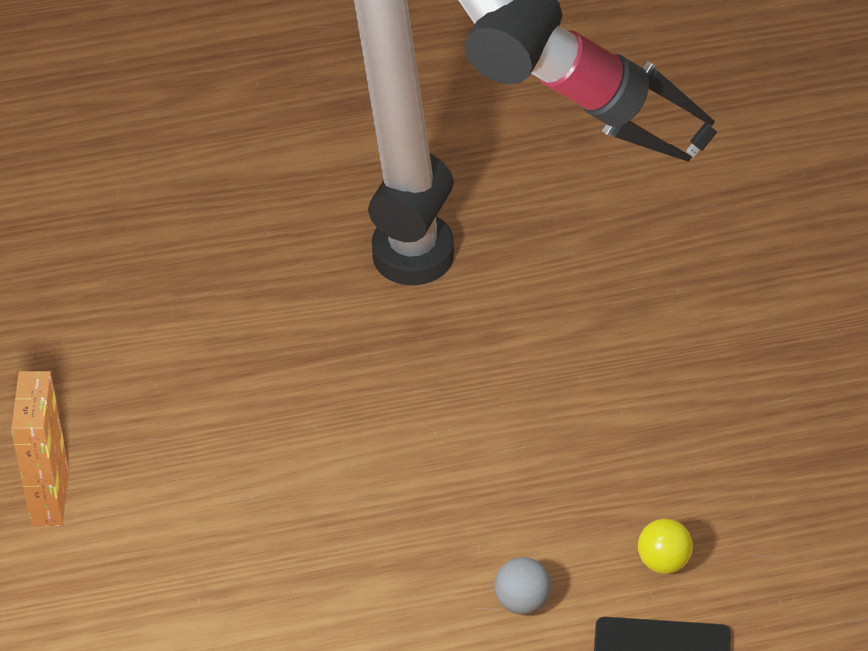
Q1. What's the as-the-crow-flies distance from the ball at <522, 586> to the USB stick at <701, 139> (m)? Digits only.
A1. 0.56

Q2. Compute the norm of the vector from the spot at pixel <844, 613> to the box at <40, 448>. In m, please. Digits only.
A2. 0.96

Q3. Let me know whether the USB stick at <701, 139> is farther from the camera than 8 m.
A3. No

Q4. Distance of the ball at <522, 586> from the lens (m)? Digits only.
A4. 3.31

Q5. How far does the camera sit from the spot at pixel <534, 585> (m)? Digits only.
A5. 3.31

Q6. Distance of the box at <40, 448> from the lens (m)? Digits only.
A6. 3.34

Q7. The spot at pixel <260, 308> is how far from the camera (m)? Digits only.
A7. 3.68

